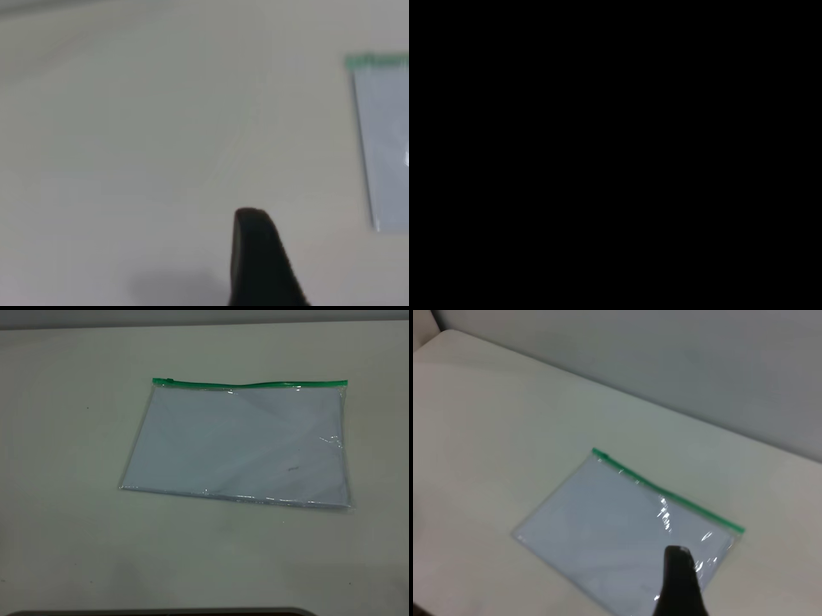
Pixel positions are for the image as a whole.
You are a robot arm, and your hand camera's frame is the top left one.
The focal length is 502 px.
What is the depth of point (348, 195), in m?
0.631
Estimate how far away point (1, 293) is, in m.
0.647
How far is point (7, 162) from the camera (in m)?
0.703
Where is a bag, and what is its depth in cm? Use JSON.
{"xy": [384, 139], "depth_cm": 64.7}
